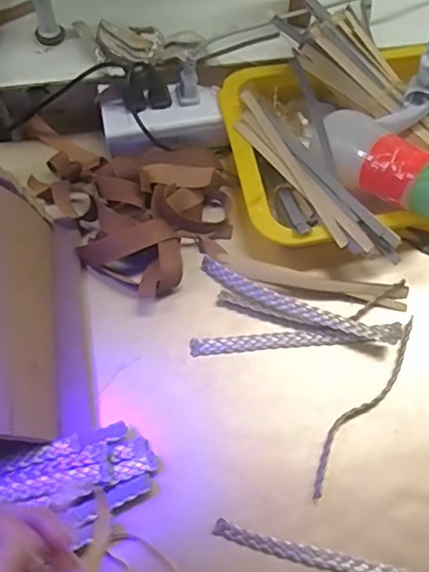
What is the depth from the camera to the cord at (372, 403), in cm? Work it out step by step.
Edge pixels: (411, 330), (314, 480)
Real size across the line of sight ≈ 13.9 cm
Size in the image = √((411 − 314)² + (480 − 330)²) = 179 px
Focal length ≈ 550 px
Depth = focal length × real size / size in the image = 550 × 13.9 / 179 = 42.7 cm
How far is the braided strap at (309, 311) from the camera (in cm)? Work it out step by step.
Edge pixels: (201, 267), (401, 338)
Real size across the line of sight ≈ 17.9 cm
Size in the image = √((401 − 201)² + (338 − 267)²) = 212 px
Depth = focal length × real size / size in the image = 550 × 17.9 / 212 = 46.4 cm
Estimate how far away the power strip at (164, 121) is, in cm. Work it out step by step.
Edge pixels: (101, 121), (219, 110)
Real size across the line of sight ≈ 11.2 cm
Size in the image = √((219 − 101)² + (121 − 110)²) = 119 px
Depth = focal length × real size / size in the image = 550 × 11.2 / 119 = 51.8 cm
